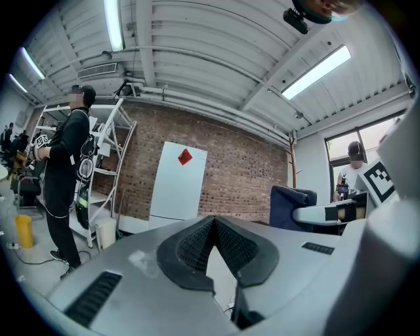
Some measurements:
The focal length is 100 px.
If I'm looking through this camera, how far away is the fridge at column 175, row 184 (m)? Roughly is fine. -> 1.0
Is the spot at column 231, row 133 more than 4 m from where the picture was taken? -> no
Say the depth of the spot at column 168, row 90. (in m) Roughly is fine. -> 1.4
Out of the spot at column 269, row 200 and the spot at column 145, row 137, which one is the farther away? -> spot at column 269, row 200
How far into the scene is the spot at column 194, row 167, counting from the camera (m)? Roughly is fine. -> 1.1
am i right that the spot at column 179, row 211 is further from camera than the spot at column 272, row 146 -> no
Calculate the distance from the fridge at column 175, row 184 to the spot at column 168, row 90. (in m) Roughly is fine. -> 1.6
